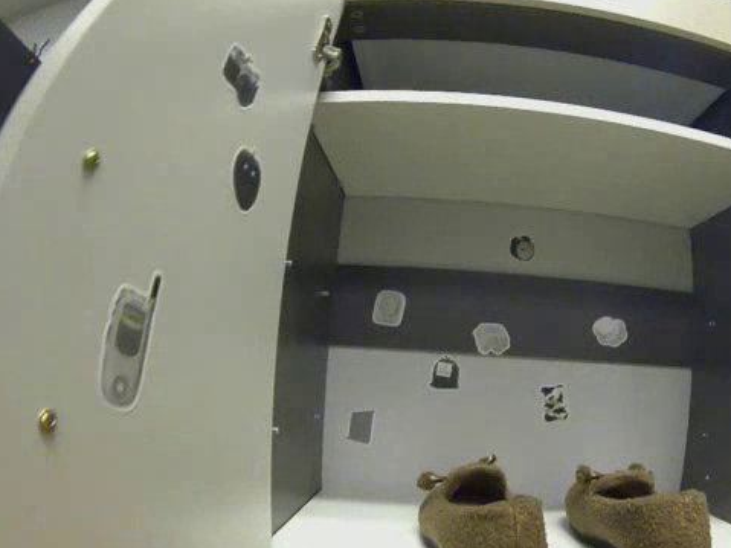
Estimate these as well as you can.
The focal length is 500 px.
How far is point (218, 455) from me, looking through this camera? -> Approx. 10.1 inches
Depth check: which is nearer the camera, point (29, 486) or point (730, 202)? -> Point (29, 486)
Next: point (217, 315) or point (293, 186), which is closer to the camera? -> Point (217, 315)
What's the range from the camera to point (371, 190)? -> Approx. 25.2 inches
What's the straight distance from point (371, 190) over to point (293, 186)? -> Approx. 10.1 inches
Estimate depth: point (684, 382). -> Approx. 21.9 inches
